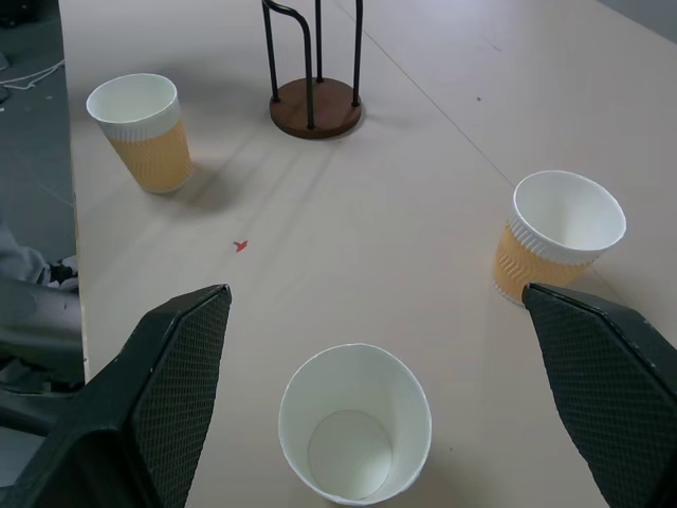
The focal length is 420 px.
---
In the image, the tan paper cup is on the left.
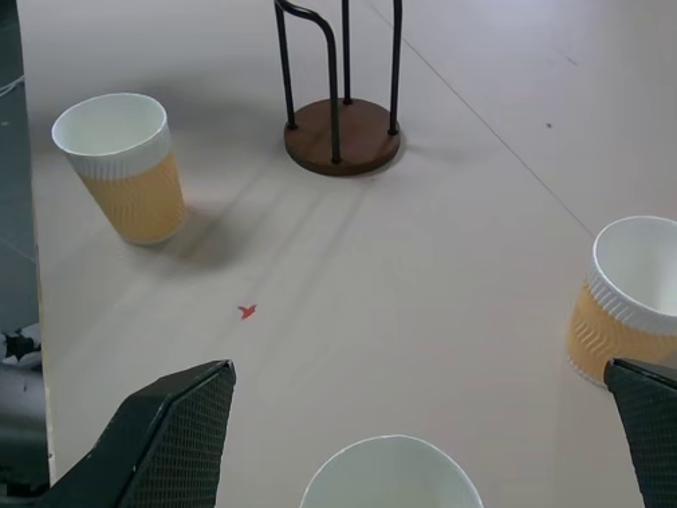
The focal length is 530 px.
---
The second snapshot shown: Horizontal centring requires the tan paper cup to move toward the right.
